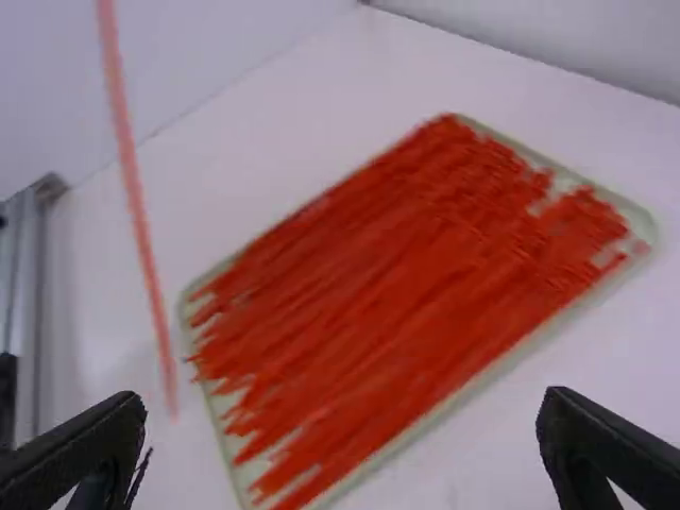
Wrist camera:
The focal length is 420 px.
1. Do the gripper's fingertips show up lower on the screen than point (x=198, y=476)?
no
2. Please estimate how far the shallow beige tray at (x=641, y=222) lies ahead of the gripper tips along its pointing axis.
about 228 mm
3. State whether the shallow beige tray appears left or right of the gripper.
right
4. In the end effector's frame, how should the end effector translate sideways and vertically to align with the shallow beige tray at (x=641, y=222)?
229 mm to the right and 40 mm down
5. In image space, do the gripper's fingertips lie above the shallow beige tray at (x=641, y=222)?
no
